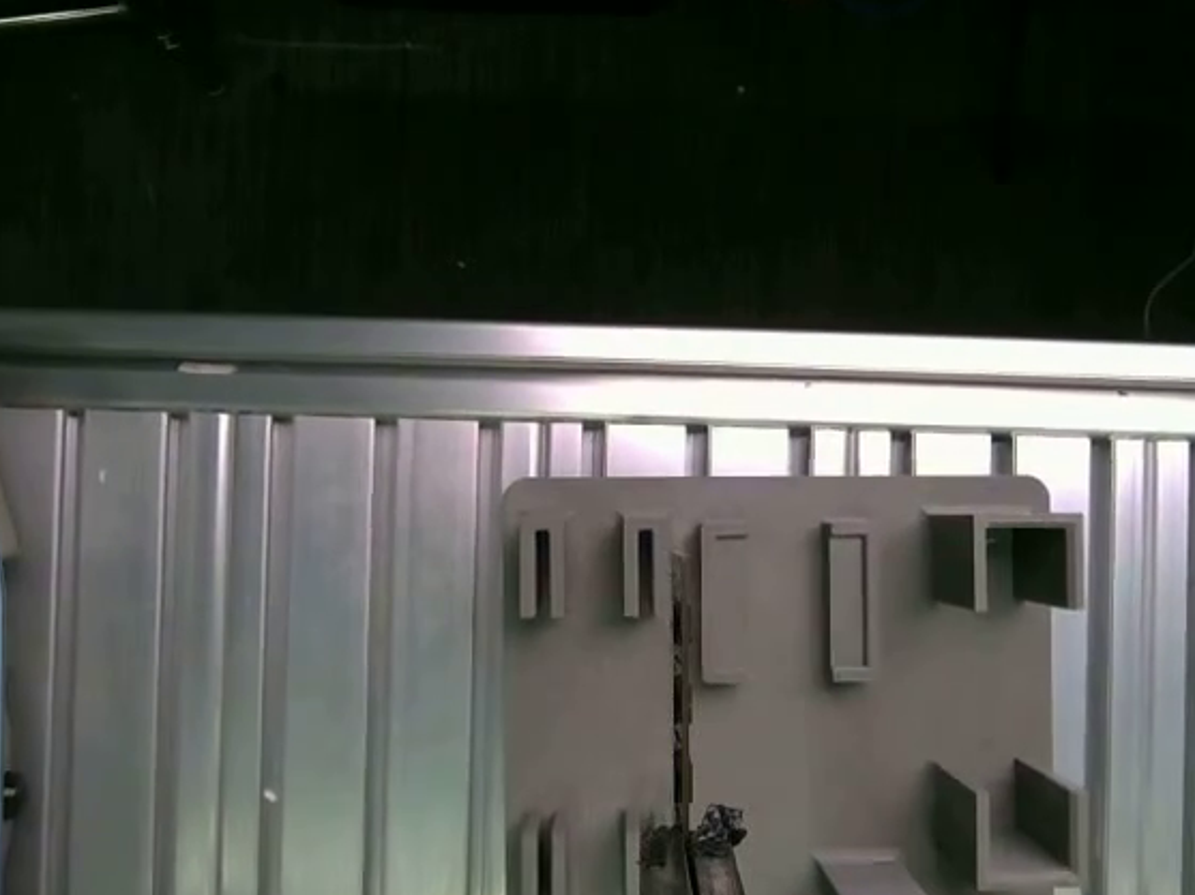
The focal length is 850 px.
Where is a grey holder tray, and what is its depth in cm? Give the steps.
Pixel: (874, 653)
Opposite edges: (507, 722), (1050, 722)
Size in the image = 1050 - 507 = 543 px
True size: about 20.5 cm
Depth = focal length * true size / size in the image = 850 * 20.5 / 543 = 32.1 cm
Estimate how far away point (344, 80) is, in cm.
110.4
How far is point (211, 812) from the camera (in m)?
0.319
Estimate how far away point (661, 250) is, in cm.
111.5
